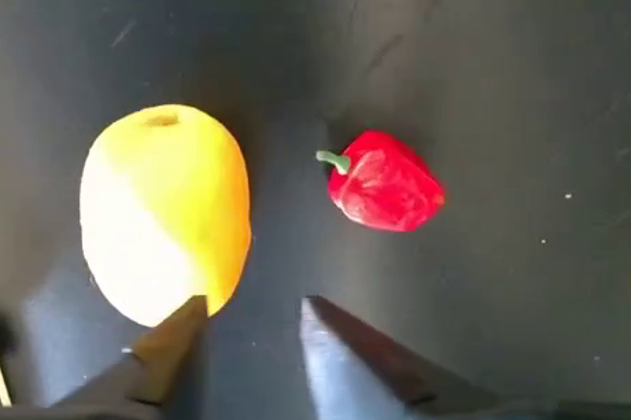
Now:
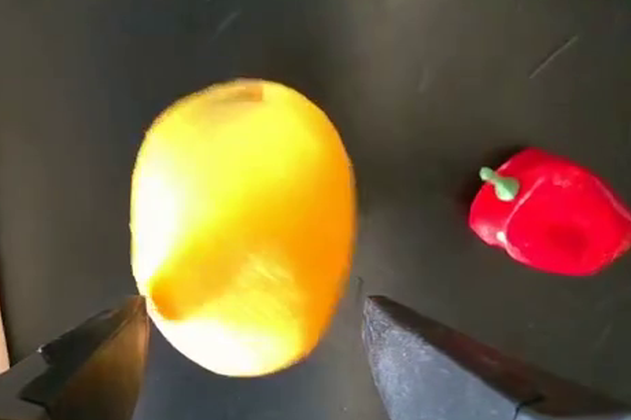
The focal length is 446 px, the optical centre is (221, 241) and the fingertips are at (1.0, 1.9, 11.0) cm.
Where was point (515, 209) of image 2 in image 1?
[348, 181]
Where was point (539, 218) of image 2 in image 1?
[366, 188]
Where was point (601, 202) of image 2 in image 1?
[410, 174]
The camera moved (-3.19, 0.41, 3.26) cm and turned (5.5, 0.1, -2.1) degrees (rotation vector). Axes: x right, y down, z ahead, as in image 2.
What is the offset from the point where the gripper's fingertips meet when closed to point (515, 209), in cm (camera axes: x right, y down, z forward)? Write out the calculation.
Same point in image 1: (348, 181)
Lens distortion: small
Corrected for the turn = (348, 181) rotated by (-5.5, -0.1, 2.1) degrees = (347, 229)
Shift in x = 347 - 515 = -168 px
Pixels from centre = 347 - 221 = 126 px
Depth = (focal length * move right - pixels from centre * move ahead) / shift = (446 * (-3.19) - 126 * 3.26) / (-168) = (-1422.74 - 410.76) / (-168) = -1833.5 / (-168) = 10.9 cm
Right of the camera = (x - centre x) * depth / focal length = (515 - 221) * 10.9 / 446 = 7.2 cm
Down from the camera = (y - centre y) * depth / focal length = (209 - 241) * 10.9 / 446 = -0.8 cm
Offset = (right, down, depth) - fingertips = (7.2, -0.8, 10.9) - (1.0, 1.9, 11.0) = (6.2, -2.7, -0.1) cm
Between the fingers? no
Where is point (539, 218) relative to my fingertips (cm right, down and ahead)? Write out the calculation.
Same point in image 1: (366, 188)
Lens distortion: small
Corrected for the turn = (366, 188) rotated by (-5.5, -0.1, 2.1) degrees = (365, 236)
Shift in x = 365 - 539 = -174 px
Pixels from centre = 365 - 221 = 144 px
Depth = (focal length * move right - pixels from centre * move ahead) / shift = (446 * (-3.19) - 144 * 3.26) / (-174) = (-1422.74 - 469.44) / (-174) = -1892.18 / (-174) = 10.9 cm
Right of the camera = (x - centre x) * depth / focal length = (539 - 221) * 10.9 / 446 = 7.8 cm
Down from the camera = (y - centre y) * depth / focal length = (218 - 241) * 10.9 / 446 = -0.6 cm
Offset = (right, down, depth) - fingertips = (7.8, -0.6, 10.9) - (1.0, 1.9, 11.0) = (6.8, -2.5, -0.1) cm
Between the fingers? no
